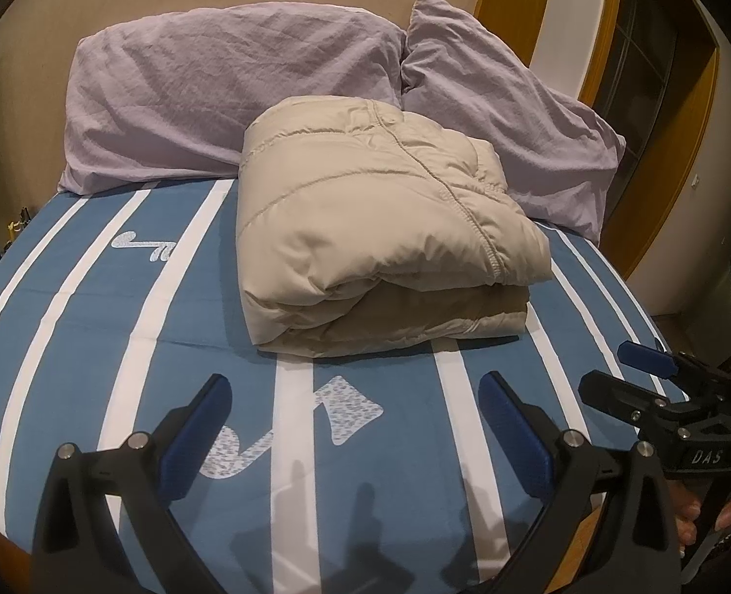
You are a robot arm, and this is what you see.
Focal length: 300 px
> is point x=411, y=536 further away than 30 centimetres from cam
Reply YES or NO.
NO
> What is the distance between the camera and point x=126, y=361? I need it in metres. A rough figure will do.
0.18 metres
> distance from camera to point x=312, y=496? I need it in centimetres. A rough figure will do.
15 centimetres
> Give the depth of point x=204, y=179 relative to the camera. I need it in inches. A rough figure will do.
15 inches
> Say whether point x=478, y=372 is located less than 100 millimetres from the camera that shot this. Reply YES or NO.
NO
